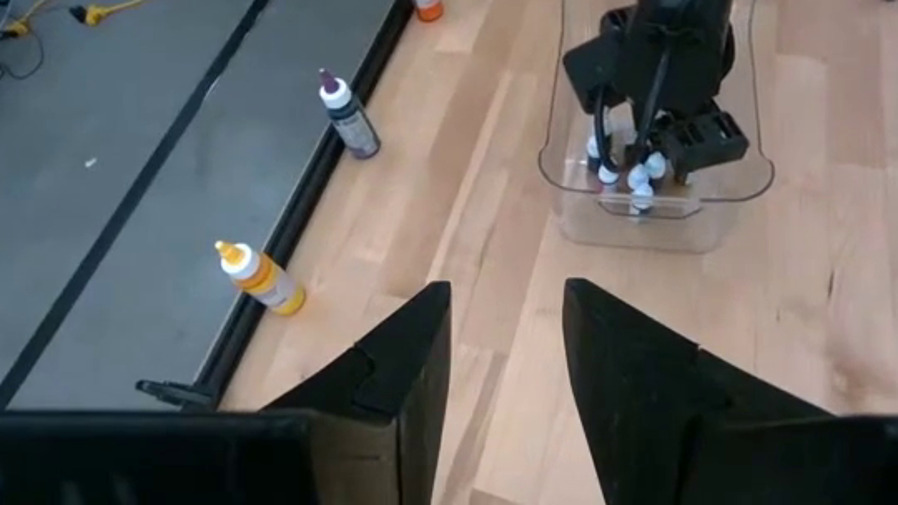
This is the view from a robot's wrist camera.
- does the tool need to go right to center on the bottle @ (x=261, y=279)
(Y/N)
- N
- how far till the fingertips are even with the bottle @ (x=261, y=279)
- around 12.2 inches
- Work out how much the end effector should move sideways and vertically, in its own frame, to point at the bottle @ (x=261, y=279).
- 7.2 inches left and 6.1 inches down
